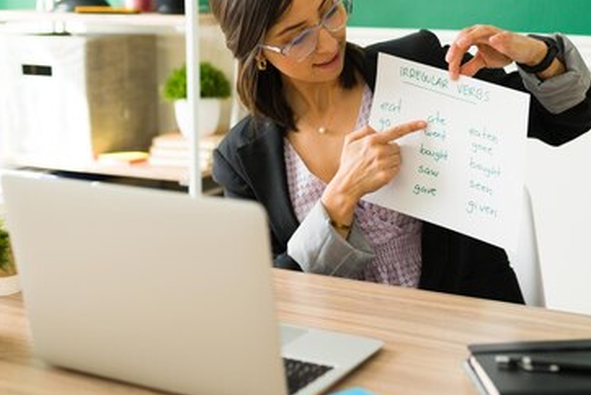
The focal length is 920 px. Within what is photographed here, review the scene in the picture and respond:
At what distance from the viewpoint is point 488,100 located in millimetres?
1264

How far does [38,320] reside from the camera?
3.38 feet

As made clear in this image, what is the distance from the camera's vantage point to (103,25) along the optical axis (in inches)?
119

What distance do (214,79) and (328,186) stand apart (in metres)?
1.43

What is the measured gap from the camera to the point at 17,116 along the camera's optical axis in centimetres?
290

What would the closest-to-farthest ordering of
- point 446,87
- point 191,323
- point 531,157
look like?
point 191,323
point 446,87
point 531,157

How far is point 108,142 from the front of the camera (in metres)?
2.83

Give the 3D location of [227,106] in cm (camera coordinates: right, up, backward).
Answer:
(-21, 28, -287)

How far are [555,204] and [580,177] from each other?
104 mm

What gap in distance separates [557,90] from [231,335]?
0.84 meters

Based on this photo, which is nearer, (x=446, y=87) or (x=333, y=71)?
(x=446, y=87)

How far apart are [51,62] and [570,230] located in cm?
156

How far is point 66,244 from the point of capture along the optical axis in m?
0.97

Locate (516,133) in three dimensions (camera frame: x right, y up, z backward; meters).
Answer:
(0.30, 0.09, -1.24)

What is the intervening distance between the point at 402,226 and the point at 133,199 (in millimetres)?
762

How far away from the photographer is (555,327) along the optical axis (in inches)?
44.2

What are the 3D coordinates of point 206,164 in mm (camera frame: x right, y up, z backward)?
(-255, 97, -2683)

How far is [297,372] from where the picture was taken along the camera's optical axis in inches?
39.1

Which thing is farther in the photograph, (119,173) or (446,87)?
(119,173)

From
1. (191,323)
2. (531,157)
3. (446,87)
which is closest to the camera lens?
(191,323)

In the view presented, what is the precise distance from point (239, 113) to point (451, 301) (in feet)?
5.36

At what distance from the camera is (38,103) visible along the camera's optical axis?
9.26ft

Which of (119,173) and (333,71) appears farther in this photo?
(119,173)
